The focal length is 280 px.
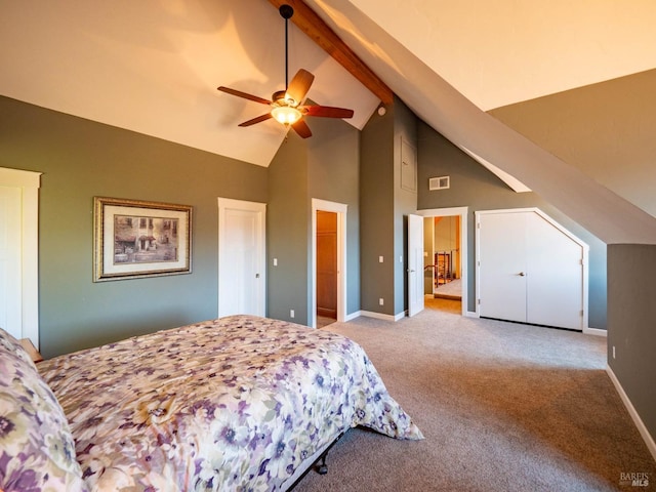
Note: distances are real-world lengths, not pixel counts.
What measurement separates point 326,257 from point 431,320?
7.06 feet

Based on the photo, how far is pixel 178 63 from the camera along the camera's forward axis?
283 cm

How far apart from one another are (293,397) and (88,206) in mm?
2841

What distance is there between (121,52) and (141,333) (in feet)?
9.19

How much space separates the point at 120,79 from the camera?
270 centimetres

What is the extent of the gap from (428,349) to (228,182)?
138 inches

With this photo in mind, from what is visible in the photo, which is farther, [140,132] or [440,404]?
[140,132]

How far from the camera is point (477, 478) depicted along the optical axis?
167 cm

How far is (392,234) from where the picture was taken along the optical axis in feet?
16.3

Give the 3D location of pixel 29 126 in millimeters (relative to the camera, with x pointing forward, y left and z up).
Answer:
(2490, 2620, 1047)

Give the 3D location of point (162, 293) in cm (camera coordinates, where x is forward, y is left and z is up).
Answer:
(338, 197, -57)

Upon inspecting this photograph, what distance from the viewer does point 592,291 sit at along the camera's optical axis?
4.14m

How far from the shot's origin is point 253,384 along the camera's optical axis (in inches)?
54.0

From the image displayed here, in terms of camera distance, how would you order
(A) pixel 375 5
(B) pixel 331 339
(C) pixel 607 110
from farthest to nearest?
(B) pixel 331 339
(A) pixel 375 5
(C) pixel 607 110

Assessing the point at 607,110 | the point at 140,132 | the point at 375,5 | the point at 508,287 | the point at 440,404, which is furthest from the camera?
the point at 508,287

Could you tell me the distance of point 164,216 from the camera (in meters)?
3.36

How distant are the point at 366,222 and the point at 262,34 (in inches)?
126

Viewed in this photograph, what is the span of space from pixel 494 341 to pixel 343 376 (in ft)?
9.94

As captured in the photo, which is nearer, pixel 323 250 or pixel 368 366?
pixel 368 366

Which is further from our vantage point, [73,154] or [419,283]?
[419,283]

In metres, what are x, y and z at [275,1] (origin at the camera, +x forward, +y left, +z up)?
(2.72, 0.51, 2.34)

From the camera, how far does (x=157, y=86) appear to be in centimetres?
291

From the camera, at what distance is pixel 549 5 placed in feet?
3.79
